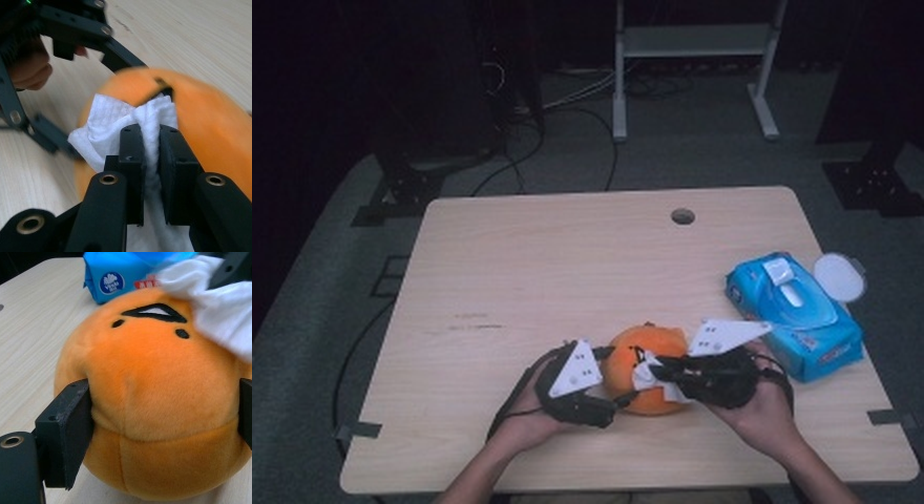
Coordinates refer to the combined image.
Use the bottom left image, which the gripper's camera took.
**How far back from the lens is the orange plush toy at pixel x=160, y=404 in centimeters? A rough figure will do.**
7 centimetres

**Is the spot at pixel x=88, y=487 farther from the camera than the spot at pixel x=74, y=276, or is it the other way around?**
the spot at pixel x=74, y=276

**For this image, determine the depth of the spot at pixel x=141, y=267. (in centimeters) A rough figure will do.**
29 centimetres

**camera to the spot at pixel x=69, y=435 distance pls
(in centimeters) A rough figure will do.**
7 centimetres

